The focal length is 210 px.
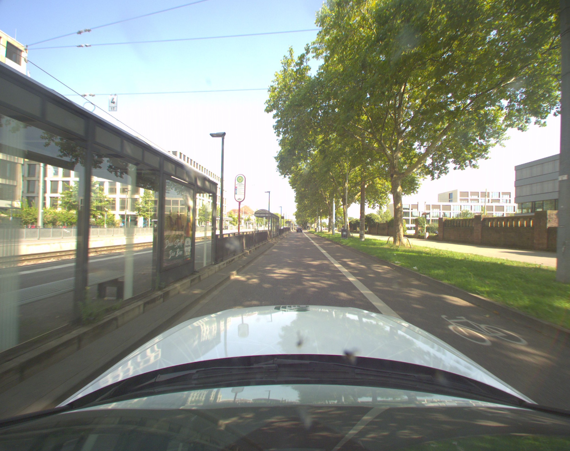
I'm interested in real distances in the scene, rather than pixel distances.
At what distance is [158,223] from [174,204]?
58.6 m

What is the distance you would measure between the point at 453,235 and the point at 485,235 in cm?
362

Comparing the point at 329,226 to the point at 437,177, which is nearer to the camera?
the point at 437,177

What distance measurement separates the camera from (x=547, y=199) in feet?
141

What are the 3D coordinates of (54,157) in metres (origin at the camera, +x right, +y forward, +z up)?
(-4.17, 3.79, 1.17)

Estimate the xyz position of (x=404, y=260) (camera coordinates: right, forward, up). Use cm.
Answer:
(459, 849, -144)

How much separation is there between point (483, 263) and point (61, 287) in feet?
39.8

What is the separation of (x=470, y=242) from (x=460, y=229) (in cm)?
175

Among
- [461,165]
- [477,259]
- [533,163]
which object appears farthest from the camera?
[533,163]

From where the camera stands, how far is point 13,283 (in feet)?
13.7

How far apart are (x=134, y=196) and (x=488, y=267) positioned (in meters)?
59.1

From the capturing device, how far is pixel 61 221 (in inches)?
1280

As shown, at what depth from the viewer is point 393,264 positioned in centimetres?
790

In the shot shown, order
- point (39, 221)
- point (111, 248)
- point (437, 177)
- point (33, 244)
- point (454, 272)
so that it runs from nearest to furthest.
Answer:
point (454, 272) → point (33, 244) → point (111, 248) → point (437, 177) → point (39, 221)

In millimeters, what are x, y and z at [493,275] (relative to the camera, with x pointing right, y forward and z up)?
(5889, 6150, -1444)

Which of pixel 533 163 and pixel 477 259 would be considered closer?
pixel 477 259

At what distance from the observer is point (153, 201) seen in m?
41.5

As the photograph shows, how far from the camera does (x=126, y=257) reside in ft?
24.3

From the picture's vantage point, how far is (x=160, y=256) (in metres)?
7.96

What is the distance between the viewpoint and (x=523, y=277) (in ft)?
19.2

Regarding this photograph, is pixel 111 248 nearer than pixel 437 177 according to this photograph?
Yes

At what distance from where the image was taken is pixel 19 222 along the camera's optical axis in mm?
27390

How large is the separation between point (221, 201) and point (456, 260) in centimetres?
951
